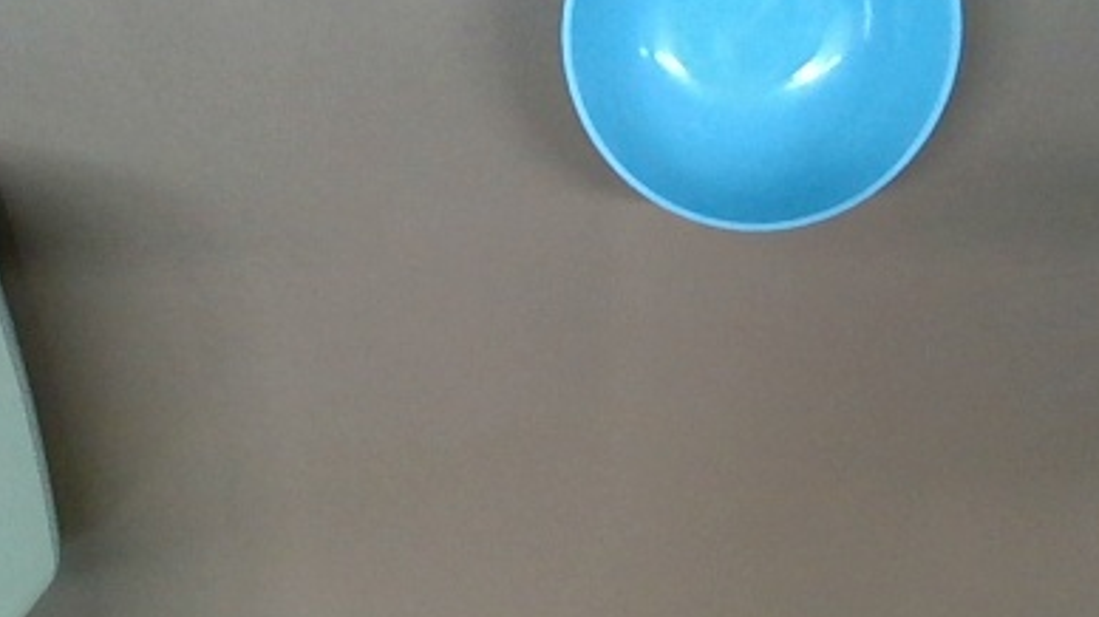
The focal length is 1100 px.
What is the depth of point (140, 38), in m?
0.44
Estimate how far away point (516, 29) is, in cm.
43.2
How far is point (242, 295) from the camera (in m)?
0.49
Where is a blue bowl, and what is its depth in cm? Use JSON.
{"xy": [760, 9], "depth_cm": 41.2}
